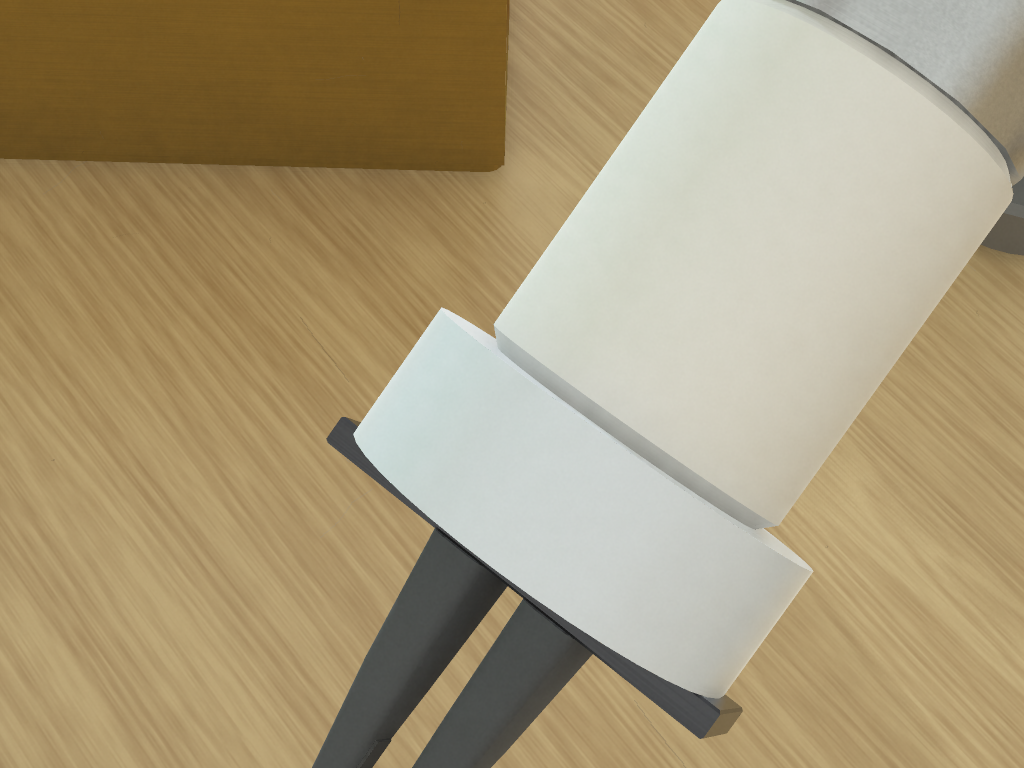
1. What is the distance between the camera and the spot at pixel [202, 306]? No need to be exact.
753 mm or so.
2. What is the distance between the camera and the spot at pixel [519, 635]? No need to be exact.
279 mm or so.
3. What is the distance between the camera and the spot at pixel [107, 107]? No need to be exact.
756 mm or so.
